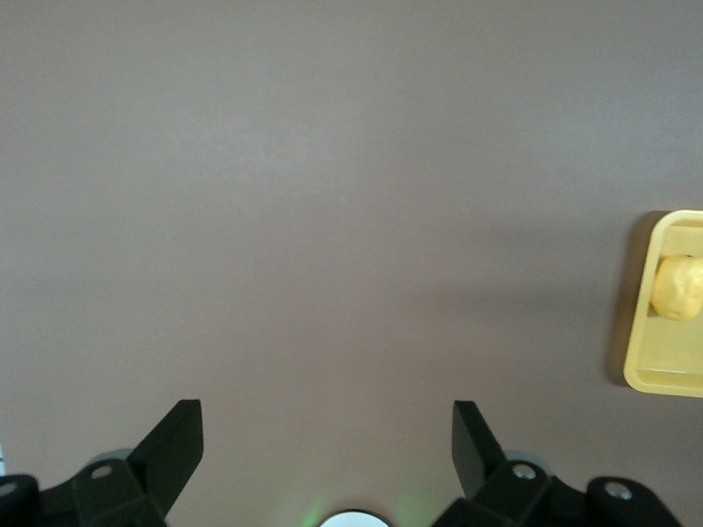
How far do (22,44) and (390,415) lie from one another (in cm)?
78.5

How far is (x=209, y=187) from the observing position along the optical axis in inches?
25.09

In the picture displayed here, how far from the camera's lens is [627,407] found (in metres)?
0.632

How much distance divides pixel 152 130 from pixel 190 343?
33.4 cm

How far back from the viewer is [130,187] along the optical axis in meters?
0.648

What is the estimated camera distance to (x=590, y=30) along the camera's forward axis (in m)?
0.548

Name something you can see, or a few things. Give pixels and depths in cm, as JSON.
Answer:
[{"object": "potato", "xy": [677, 289], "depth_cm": 56.1}, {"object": "tray", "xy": [647, 351], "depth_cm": 61.4}]

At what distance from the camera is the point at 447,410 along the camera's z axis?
2.172ft

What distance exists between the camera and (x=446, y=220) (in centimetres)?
61.1

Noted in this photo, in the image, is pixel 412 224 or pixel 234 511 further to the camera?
pixel 234 511

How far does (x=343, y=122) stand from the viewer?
1.975 ft

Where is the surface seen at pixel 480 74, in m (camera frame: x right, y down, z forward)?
(0.170, -0.262, 0.571)

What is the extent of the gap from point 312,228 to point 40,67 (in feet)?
1.541

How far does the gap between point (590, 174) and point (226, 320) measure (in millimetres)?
574

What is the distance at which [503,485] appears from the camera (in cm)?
10.1

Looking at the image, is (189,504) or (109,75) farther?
(189,504)

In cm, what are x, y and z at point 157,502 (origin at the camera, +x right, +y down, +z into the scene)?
(-5.8, 6.9, 12.4)

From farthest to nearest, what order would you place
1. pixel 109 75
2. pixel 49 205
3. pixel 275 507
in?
pixel 275 507 > pixel 49 205 > pixel 109 75
